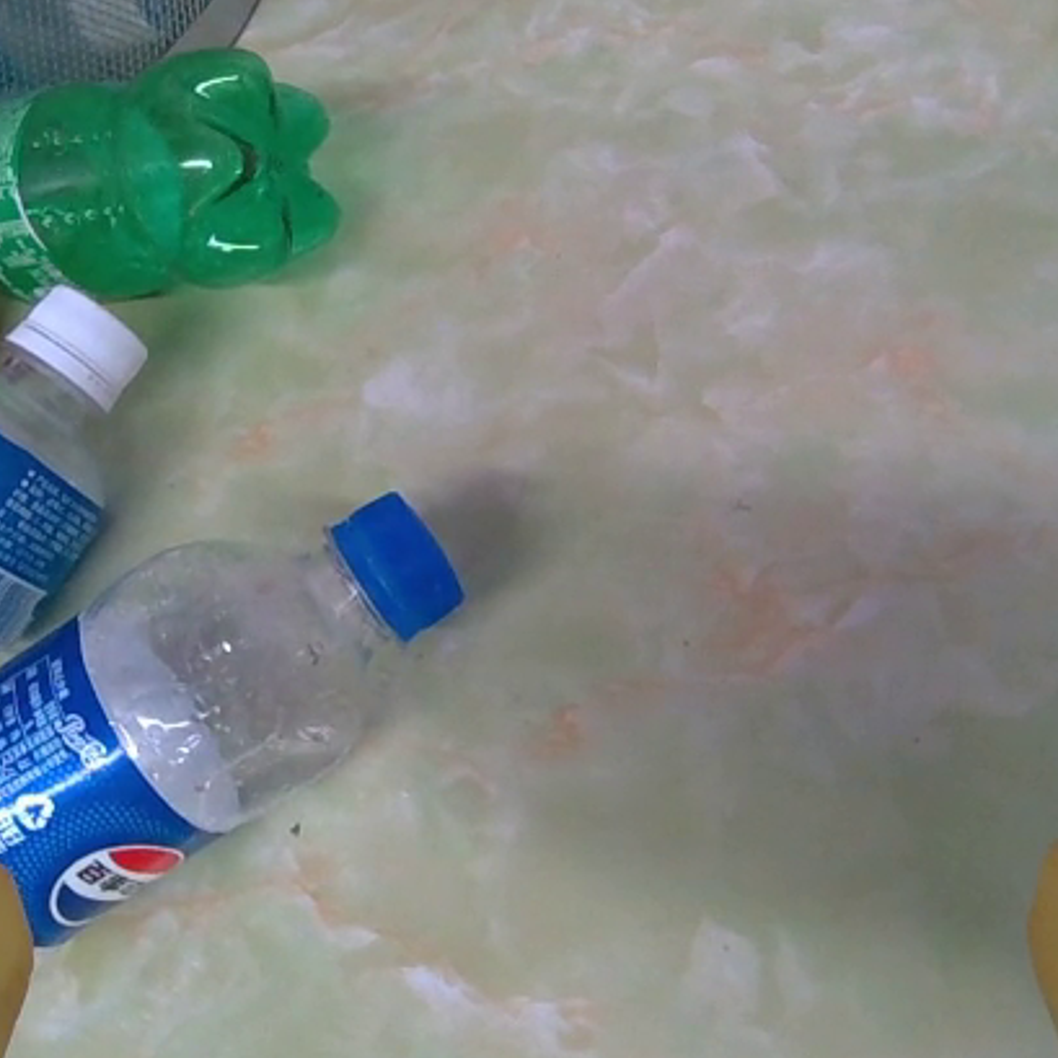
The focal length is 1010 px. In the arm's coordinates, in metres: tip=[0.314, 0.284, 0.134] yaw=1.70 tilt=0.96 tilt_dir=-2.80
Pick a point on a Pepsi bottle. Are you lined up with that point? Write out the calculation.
Pepsi bottle: pixel (164, 754)
Where the gripper would land if lowered straight down: (705, 980)
Gap right in the picture ≈ -0.091 m
Gap up in the picture ≈ 0.039 m
Picture right, in the arm's axes = (cos(yaw), sin(yaw)) = (cos(1.70), sin(1.70)) = (-0.129, 0.992)
Picture up, in the arm's axes = (-sin(yaw), cos(yaw)) = (-0.992, -0.129)
Move = gap right × picture right + gap up × picture up = -0.091 × (-0.129, 0.992) + 0.039 × (-0.992, -0.129) = (-0.027, -0.095) m
Goal = tip + move = (0.314, 0.284) + (-0.027, -0.095) = (0.287, 0.189) m
Distance to move = √((-0.027)² + (-0.095)²) = 0.099 m
Lined up (within 0.02 m)? 0.099 ≥ 0.02, so no
